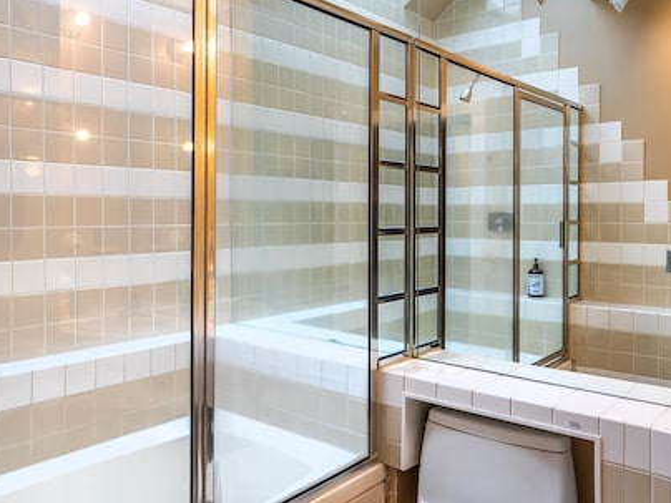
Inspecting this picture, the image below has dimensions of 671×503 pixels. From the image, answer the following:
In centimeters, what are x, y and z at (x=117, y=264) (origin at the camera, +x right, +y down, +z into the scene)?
(-77, 5, 198)

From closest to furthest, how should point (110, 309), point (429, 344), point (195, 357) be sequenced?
point (195, 357)
point (110, 309)
point (429, 344)

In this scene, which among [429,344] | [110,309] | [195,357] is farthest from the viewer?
[429,344]

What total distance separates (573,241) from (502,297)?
43 centimetres

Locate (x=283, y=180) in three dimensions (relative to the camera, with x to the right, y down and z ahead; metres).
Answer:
(-0.20, -0.27, 2.11)

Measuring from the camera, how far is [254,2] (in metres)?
1.88

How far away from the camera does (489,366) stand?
2.20 metres

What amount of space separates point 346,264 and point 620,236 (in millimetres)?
1004

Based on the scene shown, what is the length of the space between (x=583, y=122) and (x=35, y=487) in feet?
7.62

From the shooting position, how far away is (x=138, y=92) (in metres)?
1.97

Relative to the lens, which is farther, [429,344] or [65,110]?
[429,344]

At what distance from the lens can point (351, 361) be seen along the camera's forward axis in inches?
84.6

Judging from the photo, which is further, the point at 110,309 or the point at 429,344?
the point at 429,344

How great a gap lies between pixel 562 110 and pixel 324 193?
100cm

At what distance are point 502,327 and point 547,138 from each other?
822 millimetres

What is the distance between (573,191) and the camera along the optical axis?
232 centimetres

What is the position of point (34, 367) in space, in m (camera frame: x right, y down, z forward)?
(-0.99, 0.38, 1.83)

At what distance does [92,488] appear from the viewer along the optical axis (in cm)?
194

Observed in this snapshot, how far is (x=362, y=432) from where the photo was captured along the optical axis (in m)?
2.10

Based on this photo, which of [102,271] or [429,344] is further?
[429,344]

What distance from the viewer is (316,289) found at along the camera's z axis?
2.17 meters

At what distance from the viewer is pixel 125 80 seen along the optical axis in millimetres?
1951

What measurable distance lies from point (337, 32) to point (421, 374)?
1.25m
